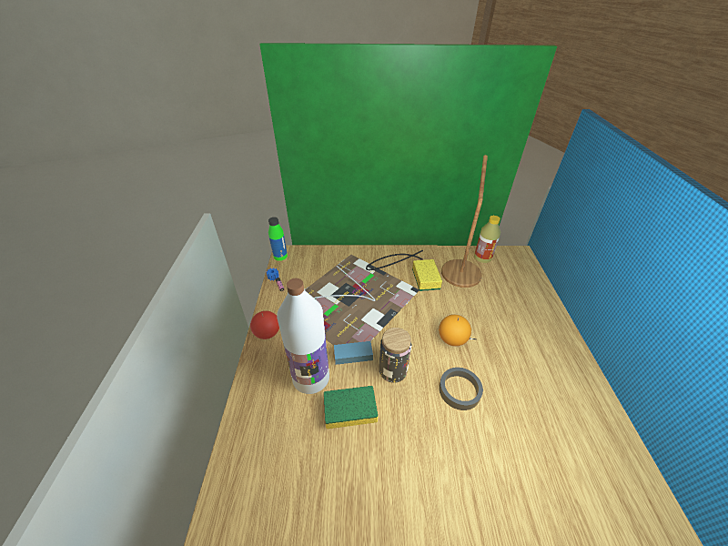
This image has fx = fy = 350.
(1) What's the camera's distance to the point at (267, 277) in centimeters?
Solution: 108.2 cm, roughly.
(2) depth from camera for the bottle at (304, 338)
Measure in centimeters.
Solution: The bottle at (304, 338) sits about 67.0 cm away.
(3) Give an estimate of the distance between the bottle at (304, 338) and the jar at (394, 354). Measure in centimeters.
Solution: My estimate is 20.4 cm.
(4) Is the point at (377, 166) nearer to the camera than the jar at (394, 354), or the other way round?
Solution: Looks like the jar at (394, 354).
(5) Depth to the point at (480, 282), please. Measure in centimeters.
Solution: Roughly 108.7 cm from the viewpoint.
